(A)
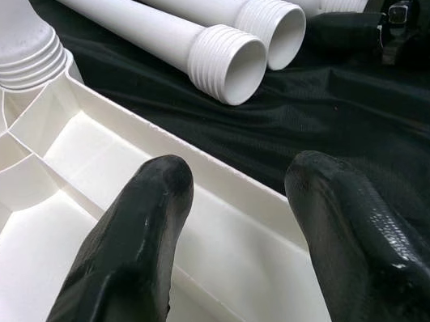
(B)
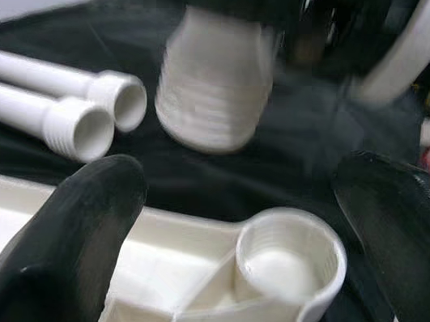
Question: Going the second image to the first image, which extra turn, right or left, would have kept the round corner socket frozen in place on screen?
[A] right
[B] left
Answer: [A]

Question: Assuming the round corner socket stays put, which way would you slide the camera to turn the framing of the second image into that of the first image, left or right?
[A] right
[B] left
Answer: [B]

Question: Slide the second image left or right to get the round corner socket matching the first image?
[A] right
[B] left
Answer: [A]

